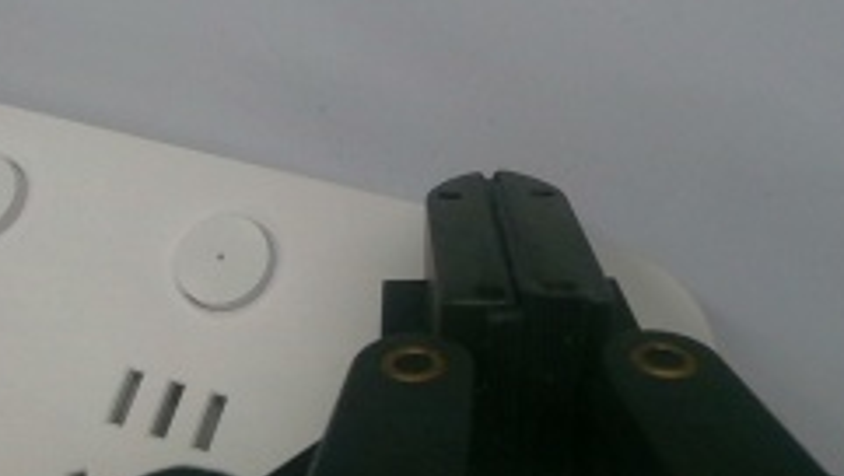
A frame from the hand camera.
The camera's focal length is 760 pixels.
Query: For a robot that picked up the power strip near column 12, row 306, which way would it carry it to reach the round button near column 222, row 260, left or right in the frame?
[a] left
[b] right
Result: [b] right
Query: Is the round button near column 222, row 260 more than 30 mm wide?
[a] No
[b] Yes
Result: [a] No
